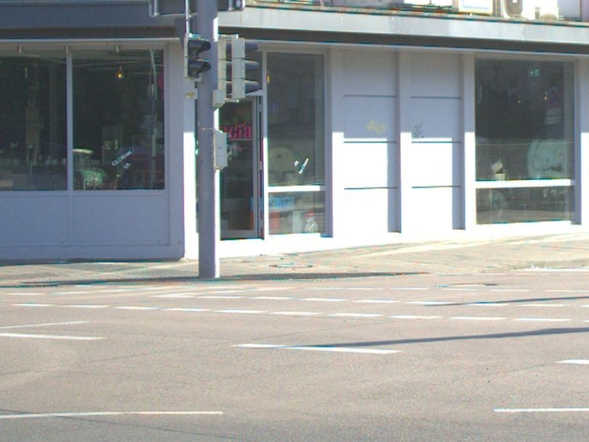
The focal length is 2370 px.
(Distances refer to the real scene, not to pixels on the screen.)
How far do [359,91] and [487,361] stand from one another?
67.7 feet

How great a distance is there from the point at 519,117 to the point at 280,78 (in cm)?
1449

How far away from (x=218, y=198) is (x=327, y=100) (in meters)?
10.8

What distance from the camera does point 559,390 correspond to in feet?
49.0

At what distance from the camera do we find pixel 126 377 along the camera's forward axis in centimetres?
1618

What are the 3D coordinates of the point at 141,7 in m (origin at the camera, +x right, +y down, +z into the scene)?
(-2.19, -3.04, 33.99)

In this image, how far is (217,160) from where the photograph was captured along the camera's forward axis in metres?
35.4

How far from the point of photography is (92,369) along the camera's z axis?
17.0 meters

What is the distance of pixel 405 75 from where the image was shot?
38505mm

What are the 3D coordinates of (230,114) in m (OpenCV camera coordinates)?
(-0.85, -1.41, 31.57)

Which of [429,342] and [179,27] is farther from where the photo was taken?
[179,27]

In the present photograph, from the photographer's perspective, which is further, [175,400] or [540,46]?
[540,46]

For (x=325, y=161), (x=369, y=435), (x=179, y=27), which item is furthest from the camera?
(x=325, y=161)

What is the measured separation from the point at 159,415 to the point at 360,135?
24044 mm

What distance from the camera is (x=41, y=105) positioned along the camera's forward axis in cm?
4012

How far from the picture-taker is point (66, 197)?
116 ft

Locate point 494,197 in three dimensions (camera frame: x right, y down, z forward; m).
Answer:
(3.40, -0.40, 40.16)

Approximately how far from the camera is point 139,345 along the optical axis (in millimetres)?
18916

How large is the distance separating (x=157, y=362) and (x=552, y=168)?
26361 millimetres

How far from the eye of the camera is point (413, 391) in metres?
15.0

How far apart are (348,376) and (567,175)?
27532 millimetres

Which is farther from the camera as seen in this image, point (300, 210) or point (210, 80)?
point (300, 210)

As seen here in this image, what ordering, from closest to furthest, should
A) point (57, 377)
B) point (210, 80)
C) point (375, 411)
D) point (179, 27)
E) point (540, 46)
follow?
point (375, 411) < point (57, 377) < point (210, 80) < point (179, 27) < point (540, 46)
